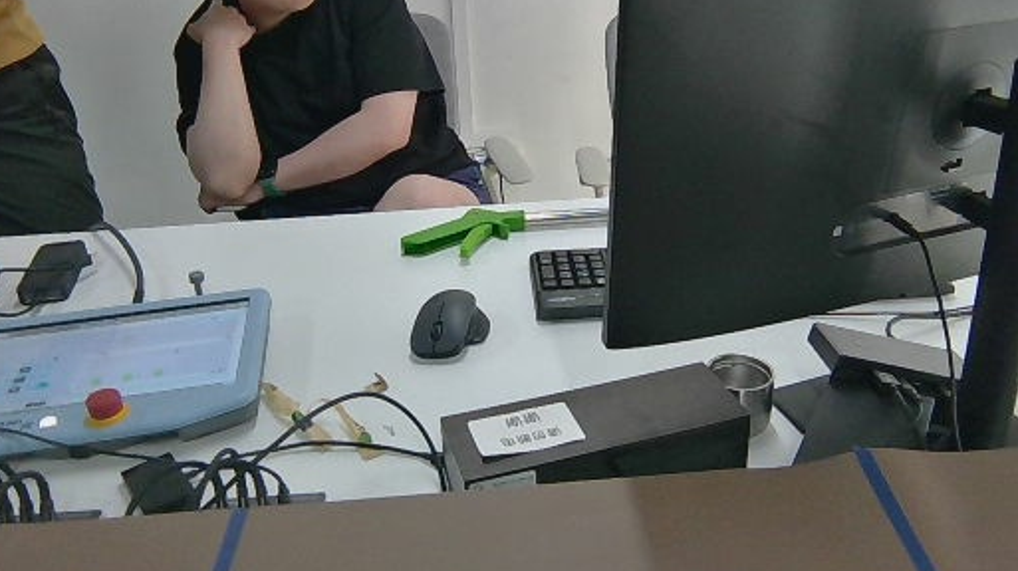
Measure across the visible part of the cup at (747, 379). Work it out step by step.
Real span ≈ 6.2 cm
Edge pixels: (732, 354), (769, 415)
Span in pixels = √((769 − 732)² + (415 − 354)²) = 71 px
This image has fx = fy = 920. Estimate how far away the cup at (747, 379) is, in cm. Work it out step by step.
Depth = focal length × real span ÷ span in pixels = 920 × 6.2 ÷ 71 = 80.3 cm
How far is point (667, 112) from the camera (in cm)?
58.0
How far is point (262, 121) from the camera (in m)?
1.635
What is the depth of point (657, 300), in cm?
65.2
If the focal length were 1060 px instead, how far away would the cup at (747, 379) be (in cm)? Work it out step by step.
Depth = focal length × real span ÷ span in pixels = 1060 × 6.2 ÷ 71 = 92.6 cm
